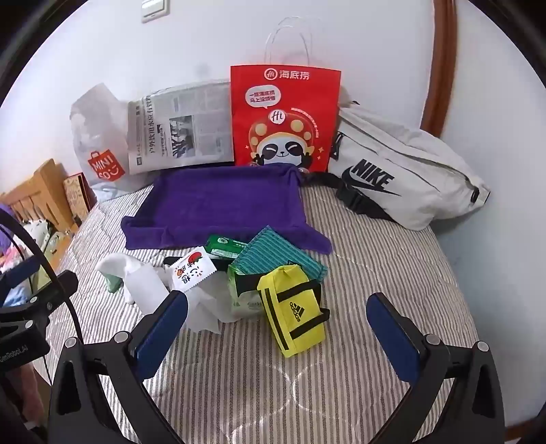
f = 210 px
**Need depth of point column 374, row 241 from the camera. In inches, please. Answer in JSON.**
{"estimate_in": 14.5}

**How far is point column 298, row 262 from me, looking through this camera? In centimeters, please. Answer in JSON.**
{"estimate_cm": 30.5}

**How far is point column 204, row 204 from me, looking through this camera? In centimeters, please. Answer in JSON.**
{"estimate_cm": 42.4}

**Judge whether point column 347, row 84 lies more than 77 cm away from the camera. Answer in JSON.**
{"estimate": false}

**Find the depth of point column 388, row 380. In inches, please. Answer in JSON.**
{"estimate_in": 7.7}

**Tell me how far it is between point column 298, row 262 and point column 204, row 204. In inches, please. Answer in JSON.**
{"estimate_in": 9.6}

